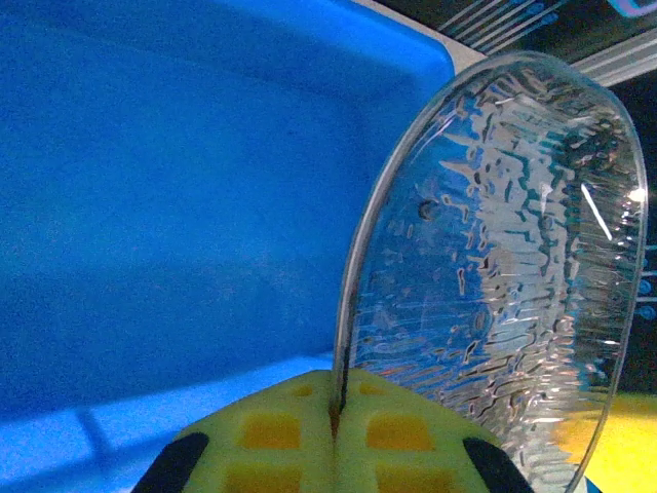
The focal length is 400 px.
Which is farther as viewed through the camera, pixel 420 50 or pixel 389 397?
pixel 420 50

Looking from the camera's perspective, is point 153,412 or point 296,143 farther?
point 296,143

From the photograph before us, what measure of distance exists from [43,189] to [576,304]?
0.284 metres

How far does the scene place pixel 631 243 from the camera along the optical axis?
192mm

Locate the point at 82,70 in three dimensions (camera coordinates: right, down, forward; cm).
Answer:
(-14.5, -10.4, 23.4)

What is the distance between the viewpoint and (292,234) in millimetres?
312

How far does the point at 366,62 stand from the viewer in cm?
31.2

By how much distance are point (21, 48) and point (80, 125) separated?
4.7 centimetres

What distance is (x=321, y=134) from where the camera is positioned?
0.342 metres

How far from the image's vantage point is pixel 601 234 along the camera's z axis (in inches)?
7.58

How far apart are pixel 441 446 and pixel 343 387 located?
0.074 feet

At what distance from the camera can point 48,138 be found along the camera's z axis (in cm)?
21.9

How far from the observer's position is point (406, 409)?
71 millimetres

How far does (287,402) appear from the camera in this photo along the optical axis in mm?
74

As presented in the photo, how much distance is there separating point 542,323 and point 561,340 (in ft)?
0.046

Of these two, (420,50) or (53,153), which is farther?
(420,50)

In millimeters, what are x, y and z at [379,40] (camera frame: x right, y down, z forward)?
(37, -150, 289)

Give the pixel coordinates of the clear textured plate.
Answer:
(493, 289)
